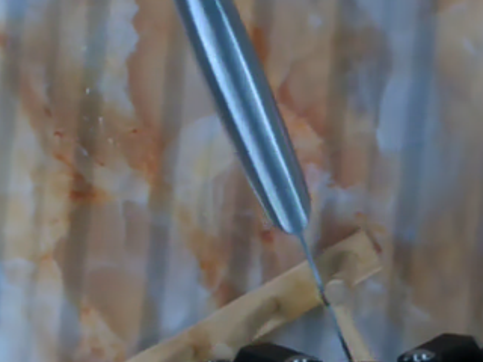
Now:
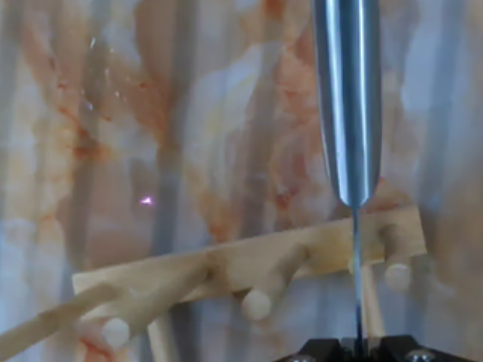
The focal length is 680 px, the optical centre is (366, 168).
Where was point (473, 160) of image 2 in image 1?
[444, 195]
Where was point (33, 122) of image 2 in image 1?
[31, 168]
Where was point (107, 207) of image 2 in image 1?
[103, 246]
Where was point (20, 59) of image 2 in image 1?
[18, 109]
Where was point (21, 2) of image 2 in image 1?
[18, 55]
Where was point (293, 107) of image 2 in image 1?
hidden
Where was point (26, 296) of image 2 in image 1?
[26, 332]
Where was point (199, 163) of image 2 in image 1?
[190, 203]
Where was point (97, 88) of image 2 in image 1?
[92, 134]
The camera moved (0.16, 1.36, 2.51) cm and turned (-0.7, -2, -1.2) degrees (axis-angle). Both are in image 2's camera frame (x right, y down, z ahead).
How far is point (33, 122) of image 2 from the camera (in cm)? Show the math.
In image 1: (31, 168)
Lens distortion: small
Corrected for the turn = (31, 168) rotated by (0.7, 2, 1.2) degrees = (60, 153)
Shift in y = 153 - 122 = 31 px
Pixels from centre = 153 - 168 = -15 px
Depth = (focal length * move down - pixels from centre * move ahead) / shift = (680 * 1.36 - (-15) * 2.51) / 31 = (924.8 - (-37.65)) / 31 = 962.45 / 31 = 31.0 cm
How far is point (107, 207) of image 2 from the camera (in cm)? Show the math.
In image 1: (103, 246)
Lens distortion: small
Corrected for the turn = (103, 246) rotated by (0.7, 2, 1.2) degrees = (129, 231)
Shift in y = 231 - 207 = 24 px
Pixels from centre = 231 - 168 = 63 px
Depth = (focal length * move down - pixels from centre * move ahead) / shift = (680 * 1.36 - 63 * 2.51) / 24 = (924.8 - 158.13) / 24 = 766.67 / 24 = 31.9 cm
